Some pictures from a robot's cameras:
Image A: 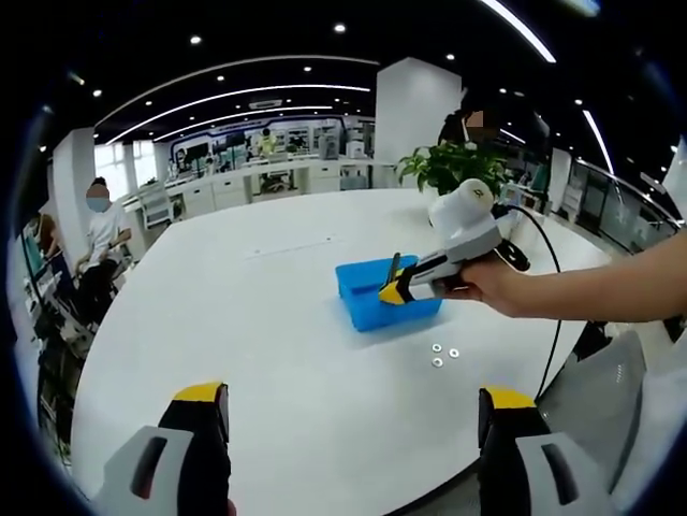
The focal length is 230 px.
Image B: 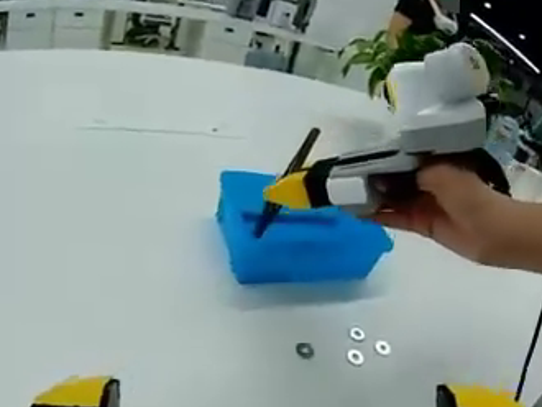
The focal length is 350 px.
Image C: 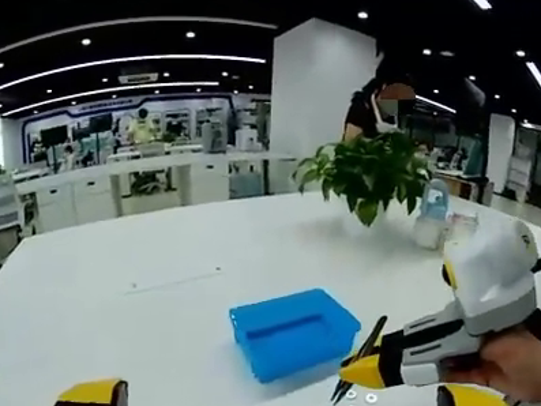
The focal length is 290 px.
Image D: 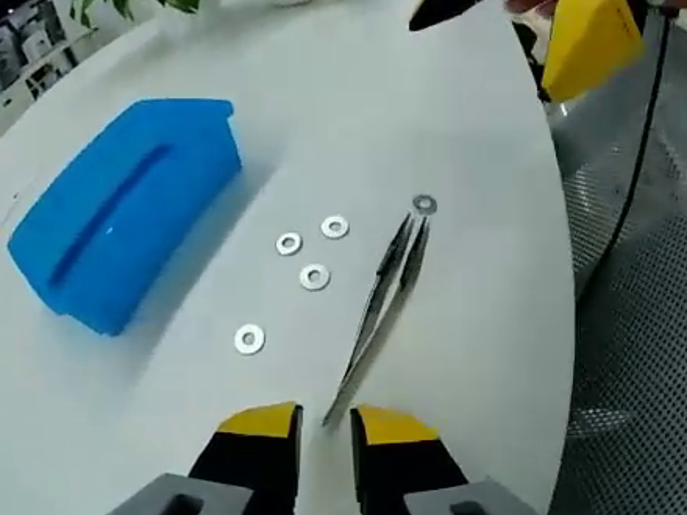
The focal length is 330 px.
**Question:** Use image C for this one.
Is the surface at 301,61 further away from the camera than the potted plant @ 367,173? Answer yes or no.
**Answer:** yes

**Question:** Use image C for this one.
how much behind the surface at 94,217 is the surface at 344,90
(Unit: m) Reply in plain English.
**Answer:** Roughly 0.773 meters farther from the camera.

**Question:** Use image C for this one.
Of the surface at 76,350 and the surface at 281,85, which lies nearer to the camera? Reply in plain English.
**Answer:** It's the surface at 76,350.

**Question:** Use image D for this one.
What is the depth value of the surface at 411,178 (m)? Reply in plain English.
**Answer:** That's 0.211 meters.

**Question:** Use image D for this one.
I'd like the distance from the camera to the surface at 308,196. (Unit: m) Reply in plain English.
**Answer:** Depth: 0.210 meters.

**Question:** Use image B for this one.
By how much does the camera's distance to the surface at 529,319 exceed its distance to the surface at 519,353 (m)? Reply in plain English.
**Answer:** The surface at 529,319 sits 0.066 meters further back.

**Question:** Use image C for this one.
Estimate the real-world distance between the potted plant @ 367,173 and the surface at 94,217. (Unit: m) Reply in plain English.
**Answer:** 2.309 meters or so.

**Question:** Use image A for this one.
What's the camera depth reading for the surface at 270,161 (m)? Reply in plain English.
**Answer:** 3.586 meters or so.

